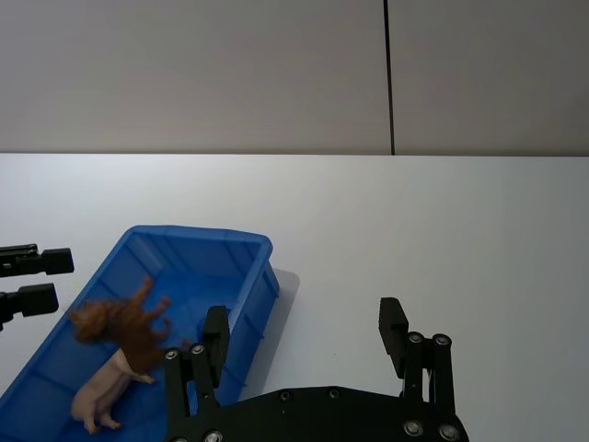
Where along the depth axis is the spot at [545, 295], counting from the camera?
12.8 inches
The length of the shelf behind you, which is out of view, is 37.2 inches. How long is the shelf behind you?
The shelf behind you is 37.2 inches long.
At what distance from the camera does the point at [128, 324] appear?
11.5 inches
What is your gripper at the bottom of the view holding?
Nothing; its fingers are open
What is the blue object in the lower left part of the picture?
A plastic bin
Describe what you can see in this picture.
A blue plastic bin holding a blurry reddish-brown animal-like figure and a pink toy pig sits on a white table, with black gripper fingers at the bottom and another black gripper at the left edge.
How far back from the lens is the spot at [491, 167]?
17.3 inches
